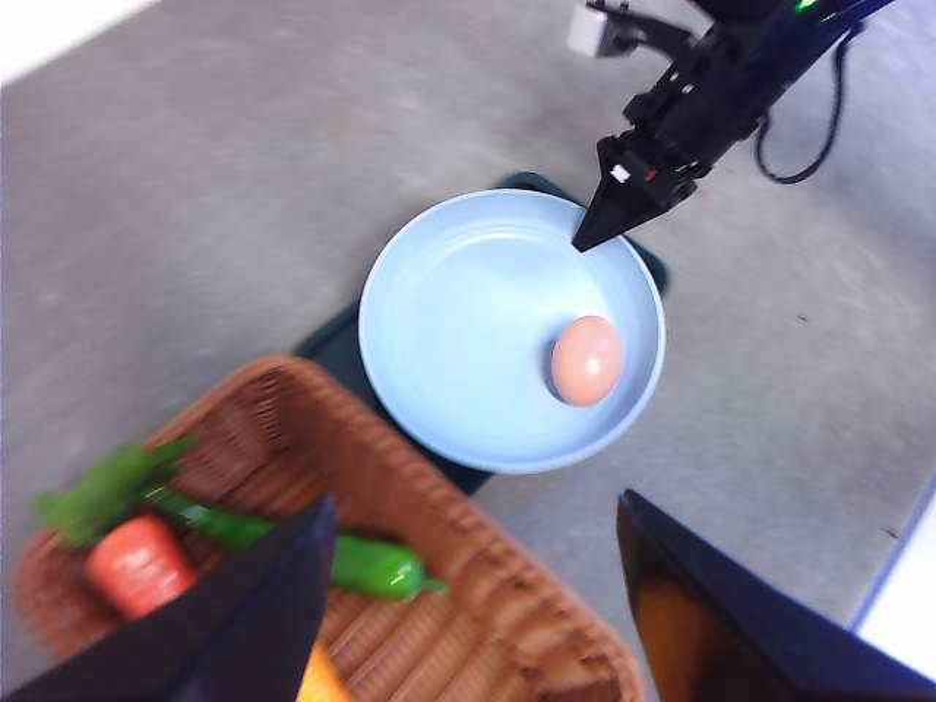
<question>Thinking about their actual sizes, which is smaller, the light-blue plate at 473,291 or the egg at 590,350?</question>
<answer>the egg</answer>
<question>Which side is the basket at 287,438 on compared to the green vegetable at 82,511 in the image, right or left?</question>
<answer>right</answer>
<question>Up or down in the image: which way must the green vegetable at 82,511 move to reach the light-blue plate at 473,291?</question>
<answer>up</answer>
<question>Given the location of the green vegetable at 82,511, what camera-frame translation (left/right, up/down, forward/back) would bring the egg at 590,350 to it? Report lengths in inches. Roughly is fine.</question>
<answer>11 inches to the left, 3 inches down, 4 inches back</answer>
<question>Compared to the basket at 287,438, which way vertically is the light-blue plate at 473,291 in the image, down or up?</question>
<answer>up</answer>
<question>In the wrist camera image, does the green vegetable at 82,511 need to be moved right or left to be at the light-blue plate at 473,291?</question>
<answer>right</answer>
